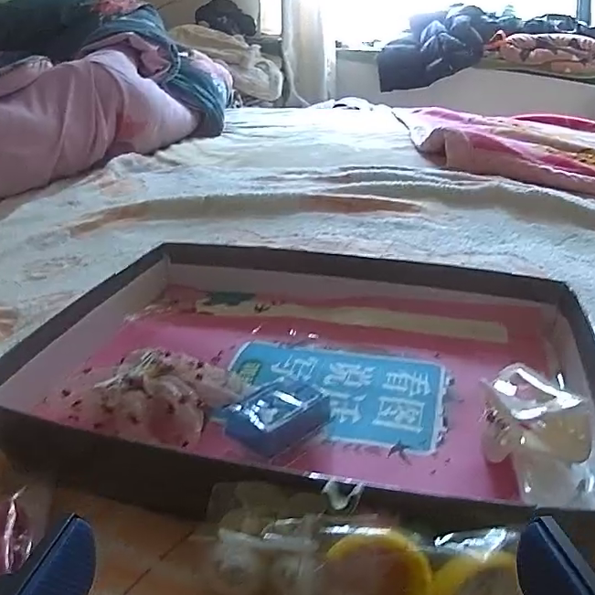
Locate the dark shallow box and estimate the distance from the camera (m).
(63, 444), 0.222 meters

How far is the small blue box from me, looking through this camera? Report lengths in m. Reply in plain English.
It's roughly 0.246 meters from the lens.

